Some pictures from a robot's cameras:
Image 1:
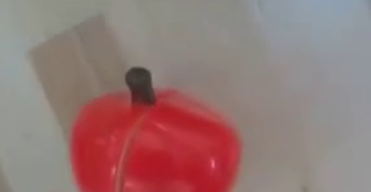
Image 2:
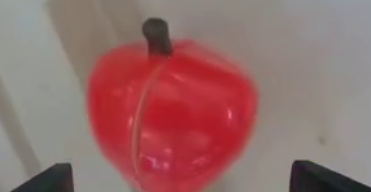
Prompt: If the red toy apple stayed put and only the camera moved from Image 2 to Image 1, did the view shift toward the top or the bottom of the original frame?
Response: The top.

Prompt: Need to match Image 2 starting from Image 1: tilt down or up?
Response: Down.

